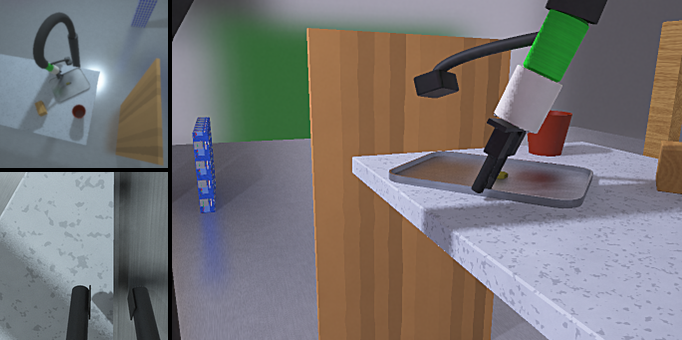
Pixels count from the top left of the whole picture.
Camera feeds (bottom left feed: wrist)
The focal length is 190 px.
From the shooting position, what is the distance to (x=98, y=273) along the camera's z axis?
0.13 metres

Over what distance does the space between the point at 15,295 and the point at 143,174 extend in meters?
0.12

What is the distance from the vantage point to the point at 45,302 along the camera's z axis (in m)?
0.15

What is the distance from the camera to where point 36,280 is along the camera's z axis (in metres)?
0.14

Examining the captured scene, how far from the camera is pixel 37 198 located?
0.400 ft

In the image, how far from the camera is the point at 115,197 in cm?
10.4

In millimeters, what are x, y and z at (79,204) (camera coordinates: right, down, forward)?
(-3, -31, 119)

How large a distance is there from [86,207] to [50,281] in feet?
0.19

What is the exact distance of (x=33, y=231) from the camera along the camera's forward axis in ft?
0.42

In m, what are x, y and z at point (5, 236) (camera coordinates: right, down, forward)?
(-0.053, -0.013, 0.134)

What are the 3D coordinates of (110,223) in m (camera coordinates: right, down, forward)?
(0.016, -0.020, 0.119)

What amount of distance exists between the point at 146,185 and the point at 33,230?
75 mm

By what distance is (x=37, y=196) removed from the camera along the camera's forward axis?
4.78 inches

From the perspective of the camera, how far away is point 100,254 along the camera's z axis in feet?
0.42

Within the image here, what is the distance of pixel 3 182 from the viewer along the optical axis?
84.3cm

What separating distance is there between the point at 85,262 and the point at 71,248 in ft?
0.04

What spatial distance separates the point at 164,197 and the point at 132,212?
19 mm
